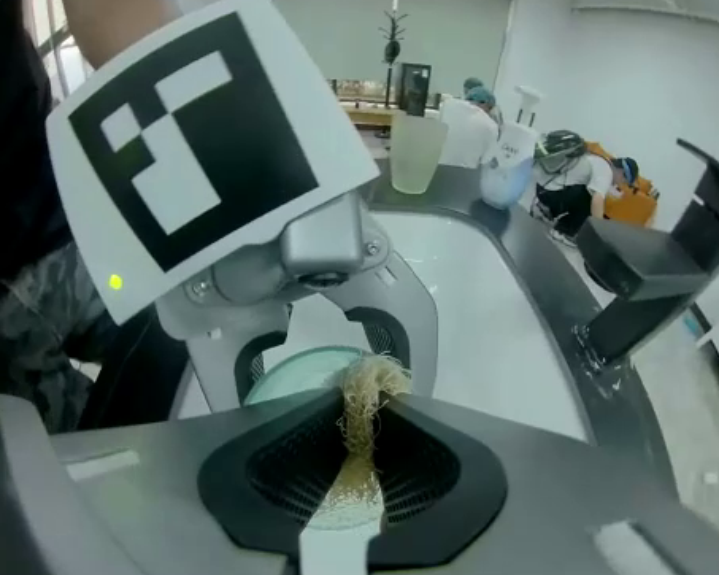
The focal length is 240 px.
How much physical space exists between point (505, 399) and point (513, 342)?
58 millimetres

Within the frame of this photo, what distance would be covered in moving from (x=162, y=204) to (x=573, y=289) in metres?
0.347

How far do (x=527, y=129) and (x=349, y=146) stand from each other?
31.5 cm

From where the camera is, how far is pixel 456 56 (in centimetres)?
257.5

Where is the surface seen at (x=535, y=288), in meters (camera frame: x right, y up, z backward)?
(0.187, -0.003, -0.222)

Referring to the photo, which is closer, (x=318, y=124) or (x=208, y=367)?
(x=318, y=124)

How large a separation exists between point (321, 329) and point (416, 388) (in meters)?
0.105

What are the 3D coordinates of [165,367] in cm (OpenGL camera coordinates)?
(-16.7, -7.2, -17.2)

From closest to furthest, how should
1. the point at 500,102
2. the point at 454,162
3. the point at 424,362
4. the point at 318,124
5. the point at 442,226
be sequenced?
the point at 318,124 → the point at 424,362 → the point at 442,226 → the point at 454,162 → the point at 500,102

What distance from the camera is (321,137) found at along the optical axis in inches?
2.83

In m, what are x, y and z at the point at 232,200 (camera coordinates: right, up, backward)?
(-0.042, 0.028, -0.071)

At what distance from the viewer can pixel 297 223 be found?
8.8 centimetres

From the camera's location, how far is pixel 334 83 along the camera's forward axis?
2946 mm

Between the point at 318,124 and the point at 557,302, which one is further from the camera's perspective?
the point at 557,302

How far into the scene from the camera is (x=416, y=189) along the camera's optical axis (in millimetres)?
330

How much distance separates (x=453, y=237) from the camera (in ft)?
1.009

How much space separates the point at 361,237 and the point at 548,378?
0.210 metres

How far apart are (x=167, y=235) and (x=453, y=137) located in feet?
5.479

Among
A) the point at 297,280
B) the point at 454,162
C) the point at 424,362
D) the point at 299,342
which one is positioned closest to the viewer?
the point at 297,280

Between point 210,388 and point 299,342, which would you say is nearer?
point 210,388

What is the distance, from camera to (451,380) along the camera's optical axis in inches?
7.39

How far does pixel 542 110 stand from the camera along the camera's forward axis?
270.9 cm

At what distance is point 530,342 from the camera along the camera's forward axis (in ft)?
0.659
